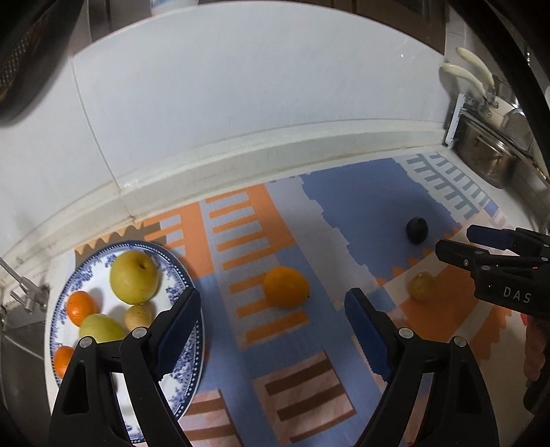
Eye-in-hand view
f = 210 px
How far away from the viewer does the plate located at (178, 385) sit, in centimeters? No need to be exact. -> 12 centimeters
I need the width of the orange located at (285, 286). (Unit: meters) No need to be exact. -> 0.04 meters
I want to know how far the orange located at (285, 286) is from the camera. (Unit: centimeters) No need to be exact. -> 16 centimeters
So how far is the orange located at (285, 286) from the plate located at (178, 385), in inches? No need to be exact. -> 5 inches
